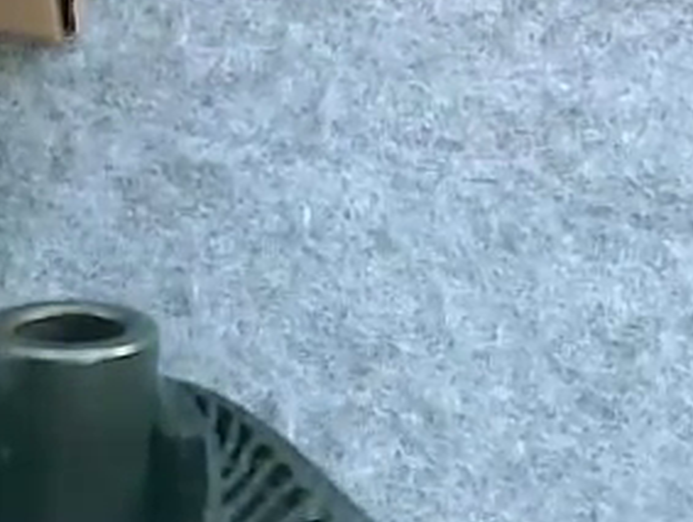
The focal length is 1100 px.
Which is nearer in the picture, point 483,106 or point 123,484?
point 123,484

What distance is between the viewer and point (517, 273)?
0.239 m

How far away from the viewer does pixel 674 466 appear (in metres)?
0.233

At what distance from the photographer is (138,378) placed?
0.351ft

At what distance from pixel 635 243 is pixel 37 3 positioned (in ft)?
0.444

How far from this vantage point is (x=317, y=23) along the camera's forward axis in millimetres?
248

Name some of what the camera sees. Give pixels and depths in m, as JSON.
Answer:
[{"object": "black sleeve", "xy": [62, 508], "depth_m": 0.107}]

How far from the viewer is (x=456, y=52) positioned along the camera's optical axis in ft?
0.824

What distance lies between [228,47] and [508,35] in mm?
63

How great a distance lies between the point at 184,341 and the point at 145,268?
0.018m

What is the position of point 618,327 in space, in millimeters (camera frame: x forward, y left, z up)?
(239, -55, -13)

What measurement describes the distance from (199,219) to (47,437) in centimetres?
13.0

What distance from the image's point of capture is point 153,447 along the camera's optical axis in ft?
0.364

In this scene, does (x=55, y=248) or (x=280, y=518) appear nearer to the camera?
(x=280, y=518)

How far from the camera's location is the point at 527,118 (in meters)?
0.249

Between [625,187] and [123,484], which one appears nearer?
[123,484]

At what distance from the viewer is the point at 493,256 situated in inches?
9.42

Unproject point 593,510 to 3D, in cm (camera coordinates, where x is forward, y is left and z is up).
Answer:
(22.8, -4.7, -4.8)
